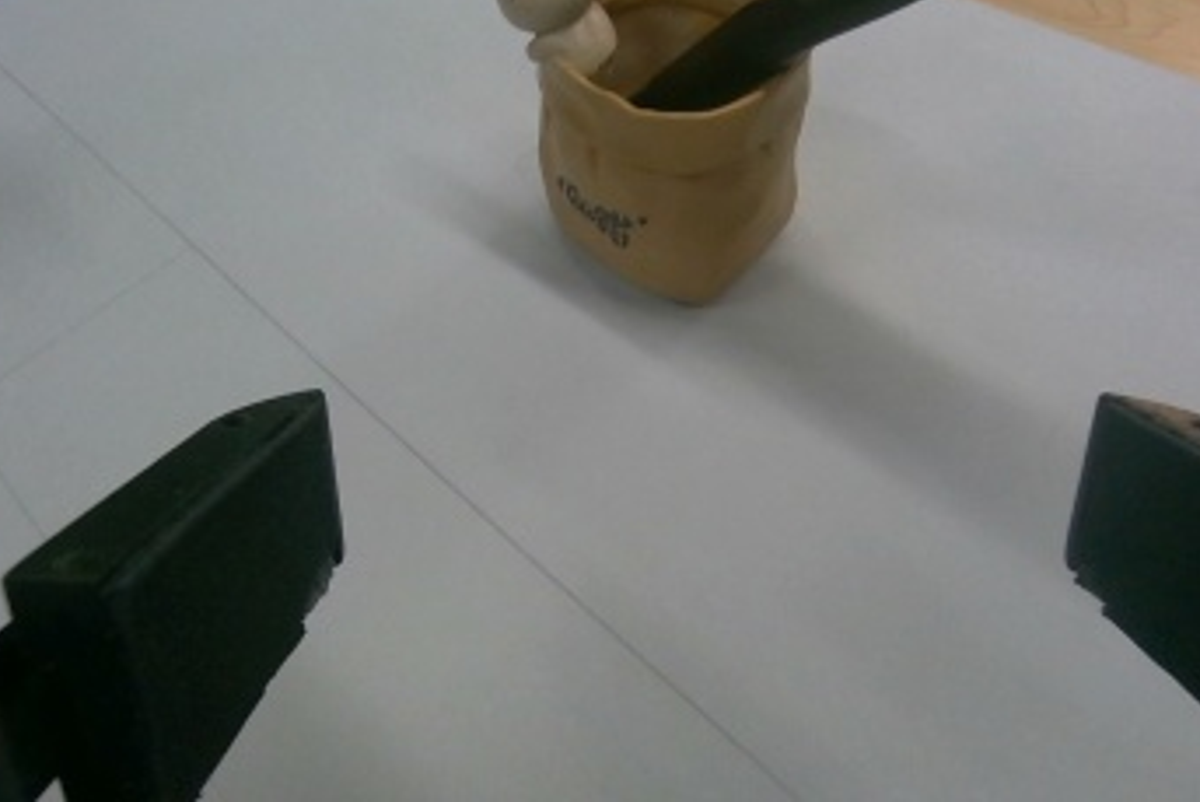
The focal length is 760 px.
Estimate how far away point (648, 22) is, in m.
0.241
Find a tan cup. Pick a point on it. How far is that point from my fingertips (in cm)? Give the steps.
Where the fingertips would meet: at (692, 425), depth ≈ 11.2 cm
Tan cup: at (673, 183), depth ≈ 20.5 cm
Forward = object depth - fingertip depth = 20.5 - 11.2 = 9.3 cm
Right of the fingertips ≈ 0.2 cm
Down from the fingertips ≈ -6.0 cm
Straight-line distance = sqrt(forward^2 + right^2 + down^2) = sqrt(9.3^2 + 0.2^2 + (-6.0)^2) = 11.1 cm
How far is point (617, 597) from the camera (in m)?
0.203
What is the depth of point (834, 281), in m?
0.254
